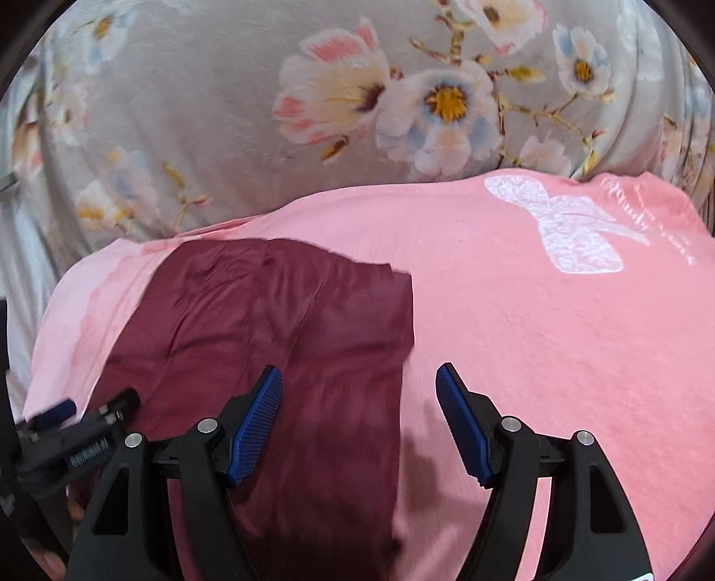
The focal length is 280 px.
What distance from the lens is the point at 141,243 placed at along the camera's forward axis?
1.537 ft

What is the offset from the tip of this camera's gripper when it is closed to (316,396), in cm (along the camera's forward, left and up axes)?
(1.2, 2.4, -1.5)

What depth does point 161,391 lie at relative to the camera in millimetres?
144

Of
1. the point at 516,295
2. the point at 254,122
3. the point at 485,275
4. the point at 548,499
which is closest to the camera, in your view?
the point at 548,499

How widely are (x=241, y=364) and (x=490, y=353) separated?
16.8 centimetres

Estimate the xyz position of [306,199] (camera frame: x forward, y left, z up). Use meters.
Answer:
(0.445, 0.090, 0.171)

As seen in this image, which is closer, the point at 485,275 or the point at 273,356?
the point at 273,356

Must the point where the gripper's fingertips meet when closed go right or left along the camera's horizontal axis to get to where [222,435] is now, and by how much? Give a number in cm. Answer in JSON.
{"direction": "left", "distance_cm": 4.2}

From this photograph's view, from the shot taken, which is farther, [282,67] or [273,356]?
[282,67]

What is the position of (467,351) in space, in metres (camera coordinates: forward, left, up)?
(0.190, -0.079, -0.037)

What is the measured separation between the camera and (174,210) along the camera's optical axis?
0.432m

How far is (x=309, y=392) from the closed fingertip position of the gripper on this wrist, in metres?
0.033

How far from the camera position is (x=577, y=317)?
0.591ft

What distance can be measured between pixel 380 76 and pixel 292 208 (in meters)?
0.258

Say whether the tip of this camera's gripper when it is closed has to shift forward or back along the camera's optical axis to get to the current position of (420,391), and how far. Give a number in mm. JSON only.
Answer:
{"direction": "forward", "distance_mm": 44}

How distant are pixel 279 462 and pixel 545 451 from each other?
11.6cm

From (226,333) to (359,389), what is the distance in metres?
0.092

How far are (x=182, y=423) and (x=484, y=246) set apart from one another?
0.311 m

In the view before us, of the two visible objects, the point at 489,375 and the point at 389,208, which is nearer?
the point at 489,375

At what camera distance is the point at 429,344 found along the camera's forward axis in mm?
204

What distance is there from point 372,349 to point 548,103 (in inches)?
20.31

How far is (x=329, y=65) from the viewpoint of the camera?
0.277 m

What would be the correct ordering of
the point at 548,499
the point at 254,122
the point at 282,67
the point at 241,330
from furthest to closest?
the point at 254,122 → the point at 282,67 → the point at 241,330 → the point at 548,499

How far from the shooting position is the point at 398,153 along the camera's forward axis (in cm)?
40.7

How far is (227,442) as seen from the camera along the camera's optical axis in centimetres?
6.8

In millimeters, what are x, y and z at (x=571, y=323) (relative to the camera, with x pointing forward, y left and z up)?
(178, -174, -19)

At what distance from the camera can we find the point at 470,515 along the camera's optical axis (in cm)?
10.0
